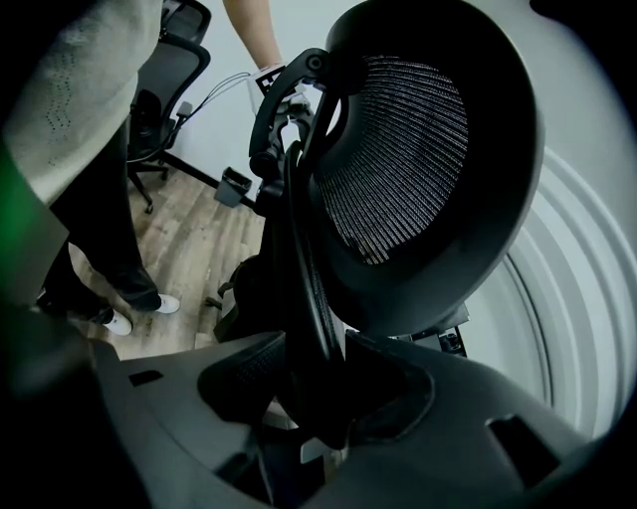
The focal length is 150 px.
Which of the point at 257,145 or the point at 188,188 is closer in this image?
the point at 257,145

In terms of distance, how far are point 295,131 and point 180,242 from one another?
3.902ft

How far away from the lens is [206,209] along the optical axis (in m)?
1.075

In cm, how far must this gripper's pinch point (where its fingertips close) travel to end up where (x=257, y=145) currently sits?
26.7

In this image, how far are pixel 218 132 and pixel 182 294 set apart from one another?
1.243 meters

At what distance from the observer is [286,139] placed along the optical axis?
1041mm

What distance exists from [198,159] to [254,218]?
30.85 inches

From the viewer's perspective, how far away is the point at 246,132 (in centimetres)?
94.5

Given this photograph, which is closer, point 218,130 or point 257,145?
point 257,145

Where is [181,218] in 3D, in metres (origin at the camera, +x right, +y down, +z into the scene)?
(-1.016, -0.279, 0.872)

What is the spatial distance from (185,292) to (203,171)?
108.3 cm

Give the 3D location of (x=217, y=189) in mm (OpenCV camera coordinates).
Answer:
(-884, -581, 1110)

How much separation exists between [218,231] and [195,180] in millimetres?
581

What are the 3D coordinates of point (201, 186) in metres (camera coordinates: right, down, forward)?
(-1.073, -0.637, 1.103)

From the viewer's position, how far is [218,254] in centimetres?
102.2

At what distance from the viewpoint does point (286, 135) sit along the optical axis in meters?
1.015

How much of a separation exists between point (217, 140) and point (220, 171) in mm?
287

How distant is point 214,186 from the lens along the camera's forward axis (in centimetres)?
120.7

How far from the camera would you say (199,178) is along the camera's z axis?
1.102 meters

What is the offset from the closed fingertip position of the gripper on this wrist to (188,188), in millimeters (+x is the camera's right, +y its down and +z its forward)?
(-1109, -632, 884)

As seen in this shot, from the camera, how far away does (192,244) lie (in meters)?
0.883

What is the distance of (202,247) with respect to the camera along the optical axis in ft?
3.078
